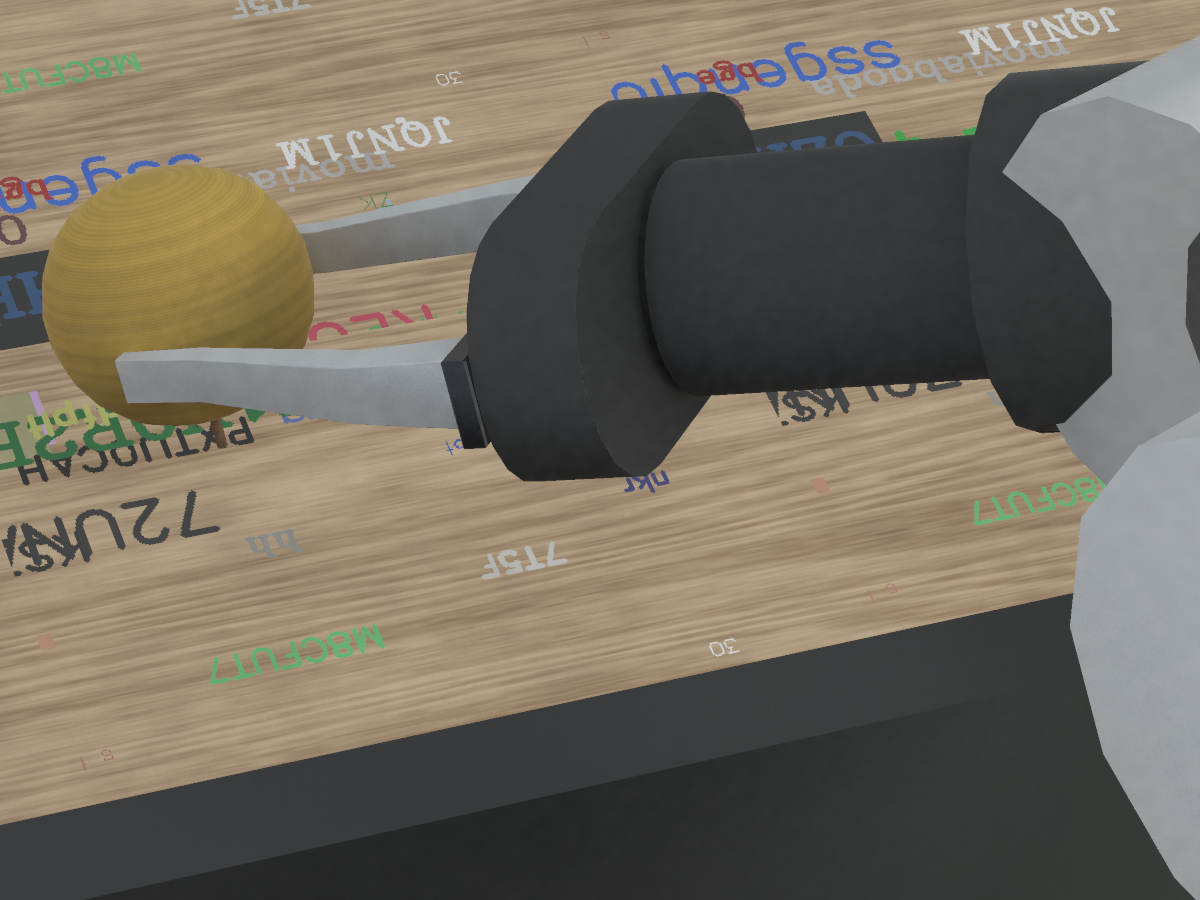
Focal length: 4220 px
Prompt: So how far away from us is the spot at pixel (965, 373) in this picture?
Response: 0.89 metres

Prompt: Guess how far the spot at pixel (304, 210) is from the lens.
Response: 2.09 metres

Prompt: The spot at pixel (168, 715) — depth?
Response: 1.88 metres

Prompt: Which would the camera see as farther away: the spot at pixel (96, 373) or the spot at pixel (1035, 599)?
Response: The spot at pixel (1035, 599)

